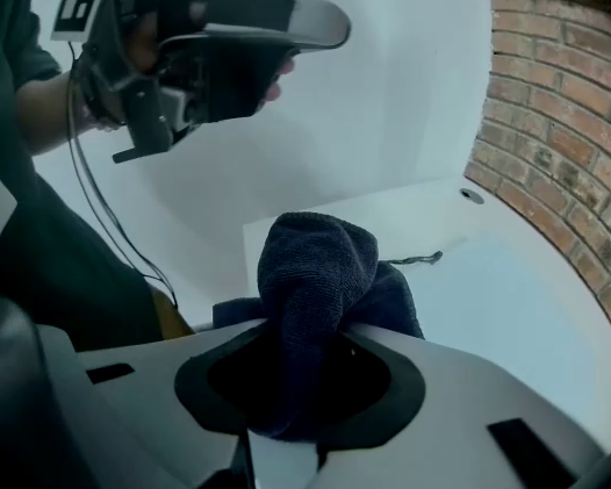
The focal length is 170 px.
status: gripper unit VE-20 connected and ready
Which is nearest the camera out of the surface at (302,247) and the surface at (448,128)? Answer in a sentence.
Comparing the surface at (302,247) with the surface at (448,128), the nearer to the camera is the surface at (302,247).
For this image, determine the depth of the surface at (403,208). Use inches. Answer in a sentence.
The distance between the lens and the surface at (403,208) is 12.8 inches.
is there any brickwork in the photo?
yes, on the right
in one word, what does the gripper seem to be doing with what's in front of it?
grasping
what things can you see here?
dark blue cloth, white table, brick wall, white wall, a person holding a dark device, cables, gripper
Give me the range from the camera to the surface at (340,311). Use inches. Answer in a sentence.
The distance from the camera to the surface at (340,311) is 3.4 inches.
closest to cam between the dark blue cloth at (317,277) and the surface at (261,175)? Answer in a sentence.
Weighing the dark blue cloth at (317,277) against the surface at (261,175) for camera distance, the nearer is the dark blue cloth at (317,277).
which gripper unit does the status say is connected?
the connected gripper unit is VE-20.
